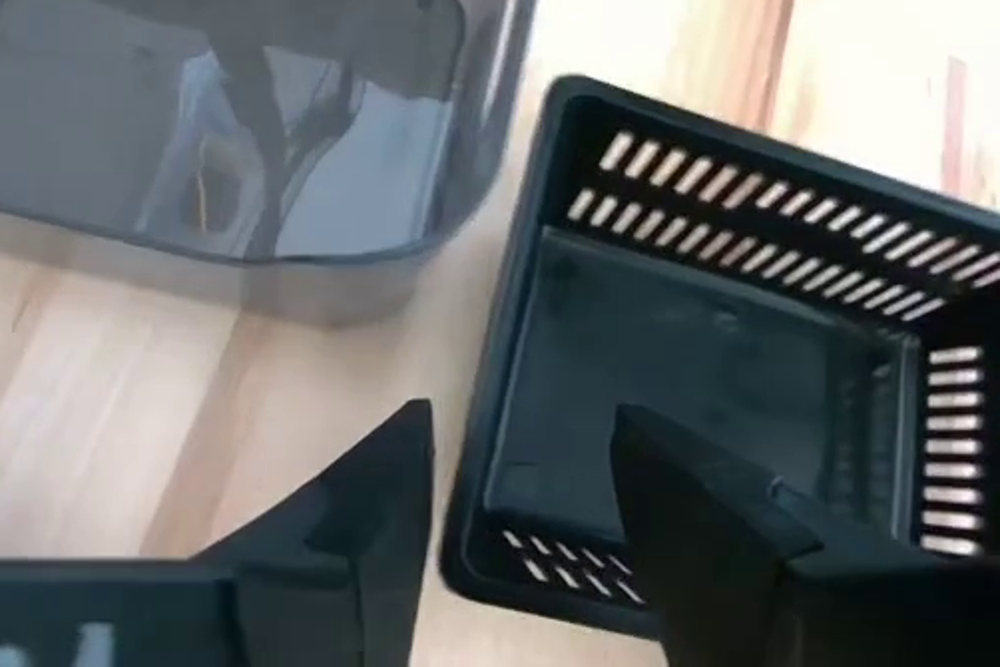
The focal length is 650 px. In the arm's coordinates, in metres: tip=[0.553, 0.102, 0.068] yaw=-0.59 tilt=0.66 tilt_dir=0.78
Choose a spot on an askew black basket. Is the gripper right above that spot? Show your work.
Askew black basket: at (750, 289)
Spot straight below the gripper: (504, 434)
Offset right in the image ≈ 0.093 m
Offset up in the image ≈ 0.052 m
Image right, in the arm's axes = (cos(yaw), sin(yaw)) = (cos(-0.59), sin(-0.59)) = (0.831, -0.556)
Image up, in the arm's axes = (-sin(yaw), cos(yaw)) = (0.556, 0.831)
Move = offset right · image right + offset up · image up = 0.093 · (0.831, -0.556) + 0.052 · (0.556, 0.831) = (0.106, -0.008) m
New position = tip + move = (0.553, 0.102) + (0.106, -0.008) = (0.659, 0.094) m
Length of the move = √(0.106² + (-0.008)²) = 0.106 m
Lined up (within 0.02 m)? 0.106 ≥ 0.02, so no
